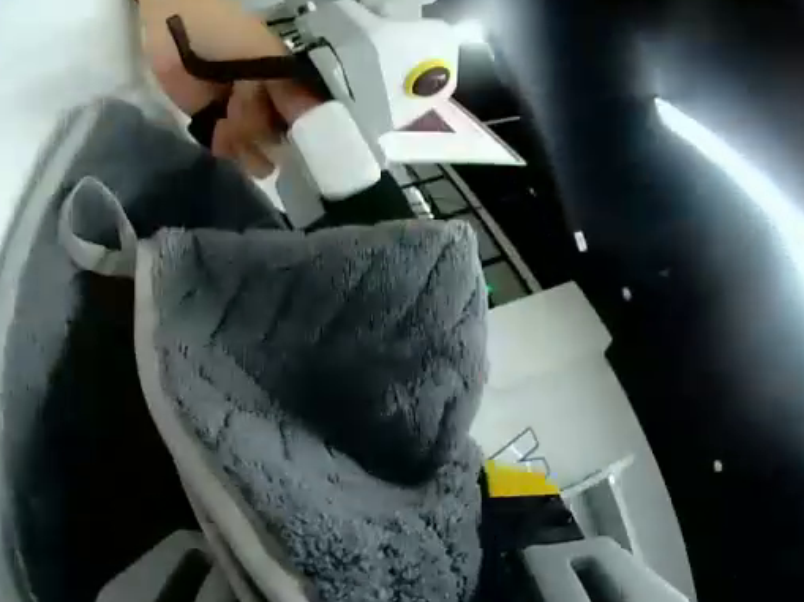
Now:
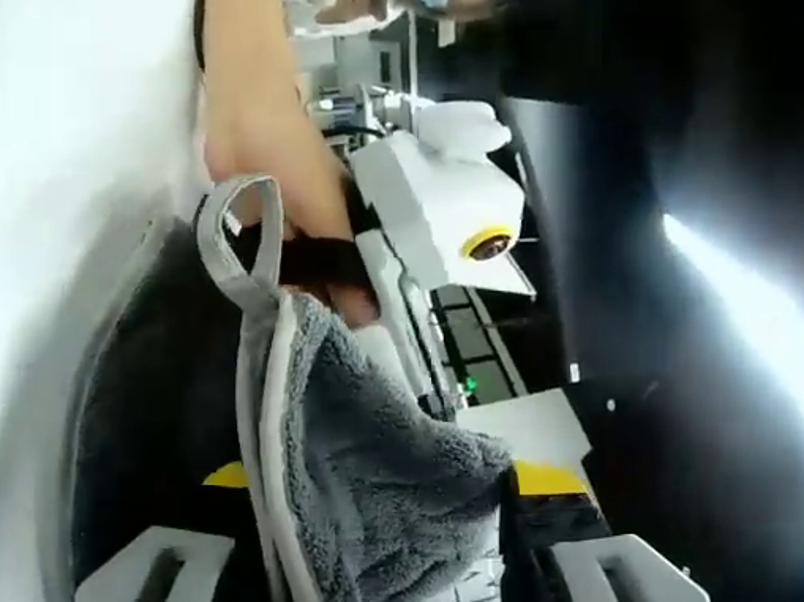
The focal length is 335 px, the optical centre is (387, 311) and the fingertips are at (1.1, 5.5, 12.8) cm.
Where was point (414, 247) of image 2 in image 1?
[359, 69]
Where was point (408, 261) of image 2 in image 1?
[353, 86]
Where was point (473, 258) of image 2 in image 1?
[416, 94]
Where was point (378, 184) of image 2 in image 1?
[323, 16]
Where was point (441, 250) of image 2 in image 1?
[387, 84]
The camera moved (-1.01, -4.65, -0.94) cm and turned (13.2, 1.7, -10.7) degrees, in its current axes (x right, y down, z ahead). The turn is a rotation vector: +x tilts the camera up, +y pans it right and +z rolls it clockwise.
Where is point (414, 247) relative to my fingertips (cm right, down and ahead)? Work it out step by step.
Match in image 1: (359, 69)
Lens distortion: too large to triangulate
Depth ≈ 14.5 cm
Right of the camera = (x - centre x) × depth / focal length = (414 - 387) × 14.5 / 335 = 1.2 cm
Down from the camera = (y - centre y) × depth / focal length = (247 - 311) × 14.5 / 335 = -2.8 cm
From the fingertips = (right, down, depth) - fingertips = (1.2, -2.8, 14.5) - (1.1, 5.5, 12.8) = (0.1, -8.3, 1.7) cm
Between the fingers? no
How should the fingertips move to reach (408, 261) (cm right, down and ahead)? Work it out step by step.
Match in image 1: (353, 86)
Lens distortion: too large to triangulate
Depth ≈ 15.2 cm
Right of the camera = (x - centre x) × depth / focal length = (408 - 387) × 15.2 / 335 = 1.0 cm
Down from the camera = (y - centre y) × depth / focal length = (261 - 311) × 15.2 / 335 = -2.3 cm
From the fingertips = (right, down, depth) - fingertips = (1.0, -2.3, 15.2) - (1.1, 5.5, 12.8) = (-0.1, -7.8, 2.4) cm
Between the fingers? no
